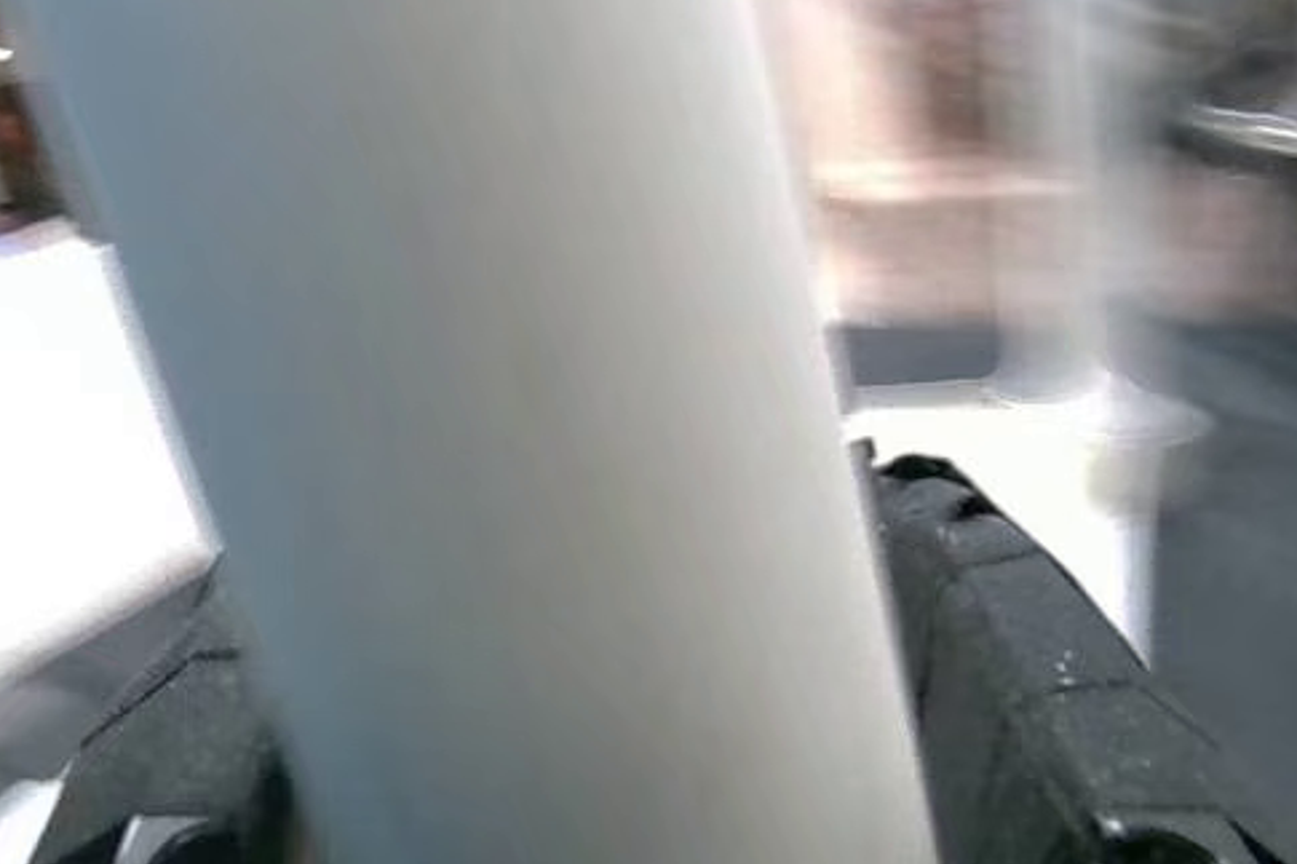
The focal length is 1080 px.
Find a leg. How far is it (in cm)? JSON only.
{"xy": [482, 418], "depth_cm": 5.2}
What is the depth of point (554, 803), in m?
0.06
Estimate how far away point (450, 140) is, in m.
0.05
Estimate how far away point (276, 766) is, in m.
0.07
